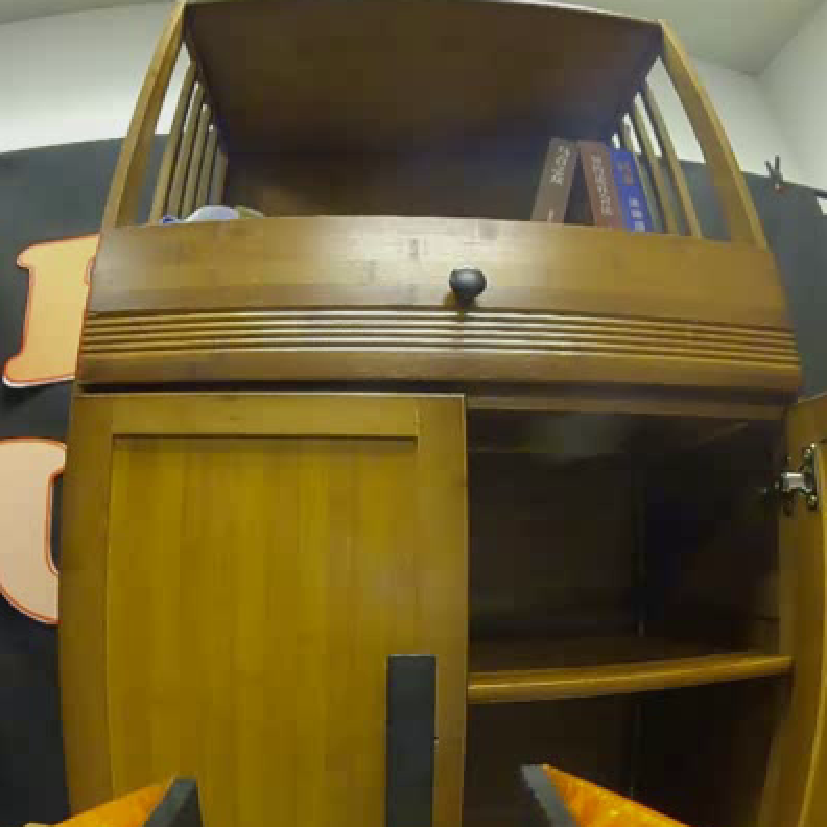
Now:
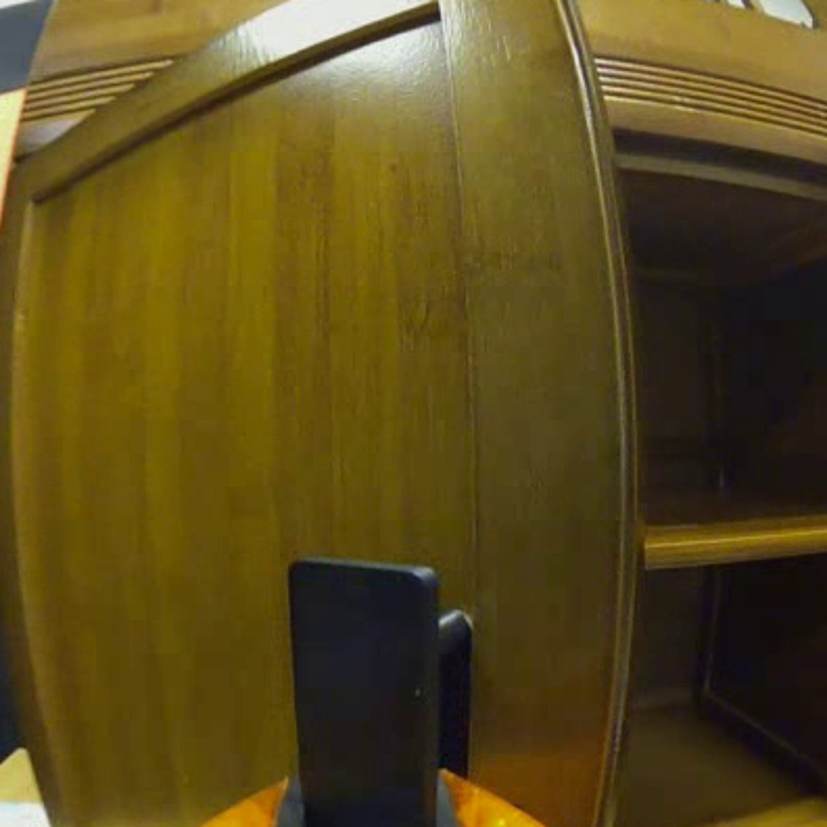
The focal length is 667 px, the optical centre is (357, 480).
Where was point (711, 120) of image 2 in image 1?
[595, 365]
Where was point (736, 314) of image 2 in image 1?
[652, 480]
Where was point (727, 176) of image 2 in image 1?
[605, 408]
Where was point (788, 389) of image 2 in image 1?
[686, 546]
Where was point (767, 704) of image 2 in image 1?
[673, 802]
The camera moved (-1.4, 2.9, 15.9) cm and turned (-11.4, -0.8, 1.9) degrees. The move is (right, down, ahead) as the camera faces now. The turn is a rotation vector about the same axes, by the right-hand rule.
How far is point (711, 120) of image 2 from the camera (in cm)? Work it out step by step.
Same point in image 1: (595, 365)
Lens distortion: too large to triangulate
Depth by eye: about 27.4 cm
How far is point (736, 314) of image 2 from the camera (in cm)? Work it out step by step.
Same point in image 1: (652, 480)
Lens distortion: too large to triangulate
Depth by eye: about 57.8 cm
